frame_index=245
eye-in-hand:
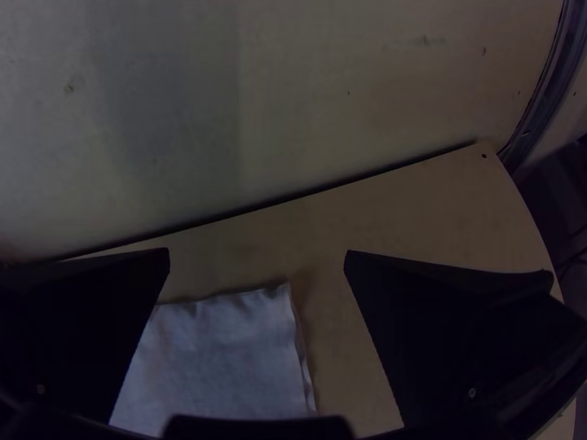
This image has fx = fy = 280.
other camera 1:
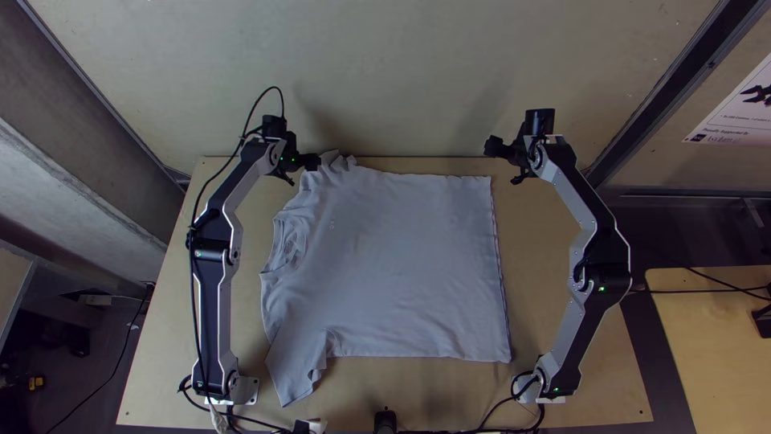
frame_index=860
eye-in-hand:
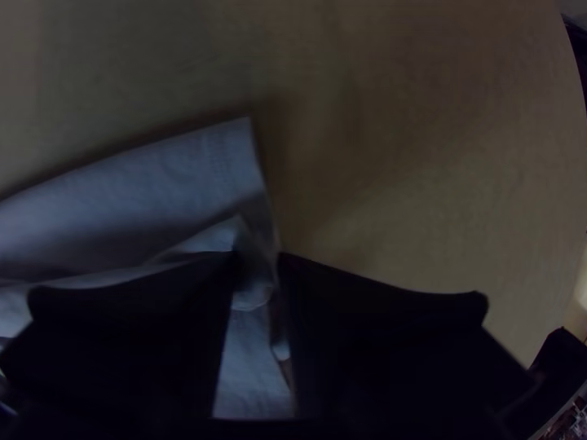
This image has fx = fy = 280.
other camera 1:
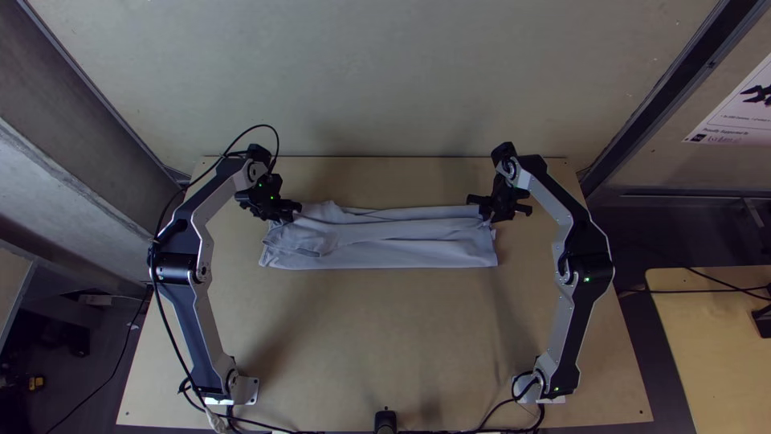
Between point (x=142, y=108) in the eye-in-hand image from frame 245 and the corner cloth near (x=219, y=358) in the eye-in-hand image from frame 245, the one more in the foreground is point (x=142, y=108) in the eye-in-hand image from frame 245.
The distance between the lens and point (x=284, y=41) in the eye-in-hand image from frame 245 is 14.7 cm.
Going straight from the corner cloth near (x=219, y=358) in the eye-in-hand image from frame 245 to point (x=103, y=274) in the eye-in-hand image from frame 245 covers 19.5 cm.
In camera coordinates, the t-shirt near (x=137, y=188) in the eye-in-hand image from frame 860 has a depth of 10.5 cm.
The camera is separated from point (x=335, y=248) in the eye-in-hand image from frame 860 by 13.5 cm.
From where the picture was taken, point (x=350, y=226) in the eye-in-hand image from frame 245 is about 26.2 cm away.
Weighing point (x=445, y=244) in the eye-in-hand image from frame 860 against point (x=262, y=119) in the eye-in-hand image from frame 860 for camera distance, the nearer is point (x=262, y=119) in the eye-in-hand image from frame 860.
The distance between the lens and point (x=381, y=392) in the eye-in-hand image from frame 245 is 19.6 cm.
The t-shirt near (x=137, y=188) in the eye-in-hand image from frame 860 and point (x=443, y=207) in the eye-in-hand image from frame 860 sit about 15.0 cm from each other.
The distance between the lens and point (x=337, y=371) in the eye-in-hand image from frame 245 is 20.9 cm.
